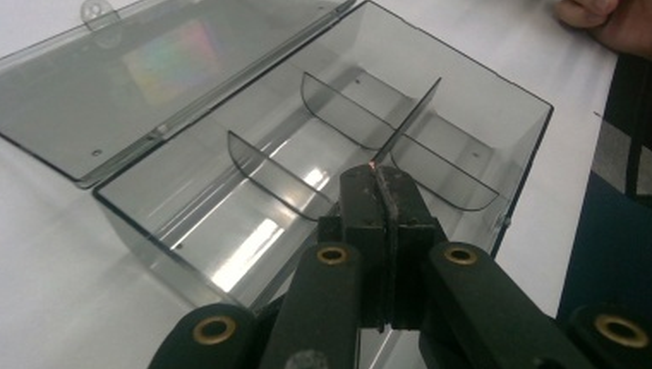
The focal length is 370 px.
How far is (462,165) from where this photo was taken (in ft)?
0.720

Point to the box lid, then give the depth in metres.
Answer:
(172, 59), 0.226 metres

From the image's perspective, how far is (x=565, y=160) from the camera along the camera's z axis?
24.4cm

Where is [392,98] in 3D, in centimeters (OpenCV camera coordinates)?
(4.3, -5.6, 24.2)

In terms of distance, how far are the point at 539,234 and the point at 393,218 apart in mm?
162

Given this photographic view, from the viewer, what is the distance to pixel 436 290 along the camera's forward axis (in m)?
0.069

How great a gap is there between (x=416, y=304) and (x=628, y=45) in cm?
38.3

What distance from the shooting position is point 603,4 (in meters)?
0.306

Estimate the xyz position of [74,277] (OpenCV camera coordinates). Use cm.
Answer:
(-9.8, 3.6, 14.6)

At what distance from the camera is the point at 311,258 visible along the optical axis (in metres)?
0.074

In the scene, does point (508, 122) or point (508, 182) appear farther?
point (508, 122)

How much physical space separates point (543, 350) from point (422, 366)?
11.4 cm

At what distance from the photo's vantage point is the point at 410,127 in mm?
230

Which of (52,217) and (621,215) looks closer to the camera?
(52,217)

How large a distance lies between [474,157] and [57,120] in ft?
0.745

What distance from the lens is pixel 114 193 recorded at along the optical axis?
12.4cm

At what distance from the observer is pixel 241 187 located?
183mm

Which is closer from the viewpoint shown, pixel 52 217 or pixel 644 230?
pixel 52 217
